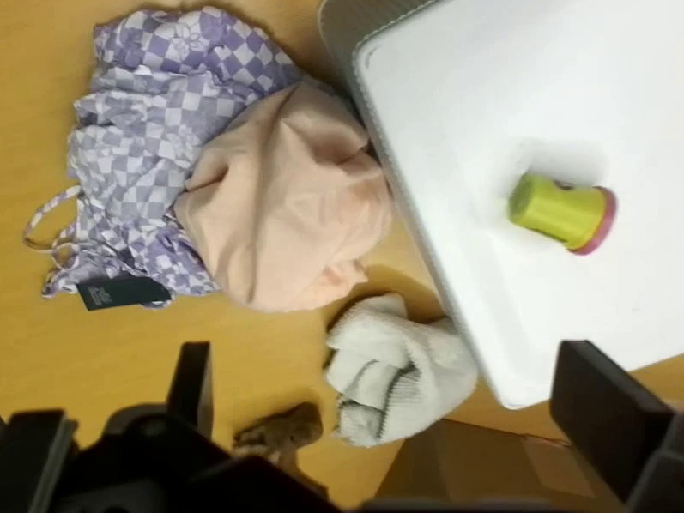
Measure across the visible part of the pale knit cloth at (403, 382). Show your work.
Physical span: about 15.8 cm
Edge pixels: (385, 294), (414, 434)
Apparent span = sqrt((414 - 385)^2 + (434 - 294)^2) = 143 px
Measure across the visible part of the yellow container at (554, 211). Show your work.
Physical span: about 6.9 cm
Edge pixels: (516, 185), (609, 230)
Apparent span = sqrt((609 - 516)^2 + (230 - 185)^2) = 103 px
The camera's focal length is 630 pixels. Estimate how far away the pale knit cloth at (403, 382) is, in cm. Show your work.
Depth = focal length * physical span / apparent span = 630 * 15.8 / 143 = 69.6 cm
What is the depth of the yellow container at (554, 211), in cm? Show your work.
Depth = focal length * physical span / apparent span = 630 * 6.9 / 103 = 42.2 cm
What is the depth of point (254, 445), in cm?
78.8
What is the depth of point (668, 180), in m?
0.45
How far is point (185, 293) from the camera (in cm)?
62.9
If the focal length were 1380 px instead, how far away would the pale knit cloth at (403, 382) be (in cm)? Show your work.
Depth = focal length * physical span / apparent span = 1380 * 15.8 / 143 = 152.5 cm
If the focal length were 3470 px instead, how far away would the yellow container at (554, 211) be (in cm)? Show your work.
Depth = focal length * physical span / apparent span = 3470 * 6.9 / 103 = 232.5 cm
